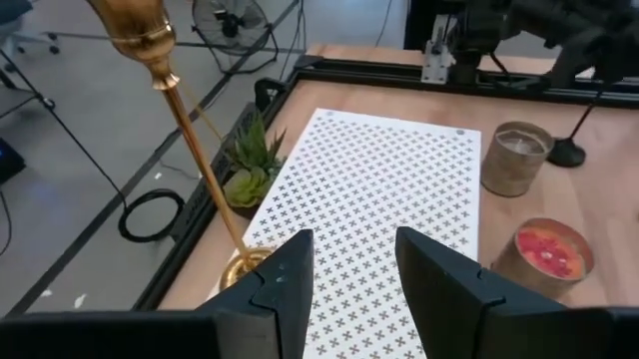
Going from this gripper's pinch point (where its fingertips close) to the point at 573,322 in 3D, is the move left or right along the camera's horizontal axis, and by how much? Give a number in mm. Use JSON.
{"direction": "right", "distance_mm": 21}

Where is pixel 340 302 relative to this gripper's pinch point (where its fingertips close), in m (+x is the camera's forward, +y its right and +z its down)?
(0.158, 0.006, 0.081)

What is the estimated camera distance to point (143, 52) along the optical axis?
120 millimetres

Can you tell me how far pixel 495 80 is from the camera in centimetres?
67.4

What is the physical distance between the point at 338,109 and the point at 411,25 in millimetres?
508

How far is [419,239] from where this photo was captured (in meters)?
0.094

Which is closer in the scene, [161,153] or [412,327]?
[412,327]

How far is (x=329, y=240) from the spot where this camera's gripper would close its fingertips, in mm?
203

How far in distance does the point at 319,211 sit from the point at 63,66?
343.9cm

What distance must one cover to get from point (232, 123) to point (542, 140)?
192.2cm

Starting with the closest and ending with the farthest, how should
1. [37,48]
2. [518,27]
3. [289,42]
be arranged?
1. [518,27]
2. [289,42]
3. [37,48]

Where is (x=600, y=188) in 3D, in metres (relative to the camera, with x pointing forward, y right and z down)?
(0.492, 0.429, 0.010)

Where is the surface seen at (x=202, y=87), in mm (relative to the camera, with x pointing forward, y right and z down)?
(2432, -906, -719)

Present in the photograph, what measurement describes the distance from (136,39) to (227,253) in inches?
15.17

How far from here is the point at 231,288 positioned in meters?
0.066

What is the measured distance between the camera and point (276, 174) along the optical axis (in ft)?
1.521

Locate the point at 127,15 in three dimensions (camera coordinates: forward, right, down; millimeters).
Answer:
(111, -68, -58)

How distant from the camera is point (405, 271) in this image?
0.313 feet

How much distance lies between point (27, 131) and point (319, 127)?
2738mm

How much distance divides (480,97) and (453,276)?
2.298ft

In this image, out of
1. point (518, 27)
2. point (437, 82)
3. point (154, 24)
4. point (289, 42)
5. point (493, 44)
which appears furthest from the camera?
point (289, 42)

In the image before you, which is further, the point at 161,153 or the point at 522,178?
the point at 161,153

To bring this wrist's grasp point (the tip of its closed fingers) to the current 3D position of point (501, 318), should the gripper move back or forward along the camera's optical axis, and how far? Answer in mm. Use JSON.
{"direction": "back", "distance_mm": 57}

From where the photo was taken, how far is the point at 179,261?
448 millimetres

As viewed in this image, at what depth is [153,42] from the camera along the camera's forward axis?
4.71 inches

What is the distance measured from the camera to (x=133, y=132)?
210.2 cm

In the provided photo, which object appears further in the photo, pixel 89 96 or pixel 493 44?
pixel 89 96
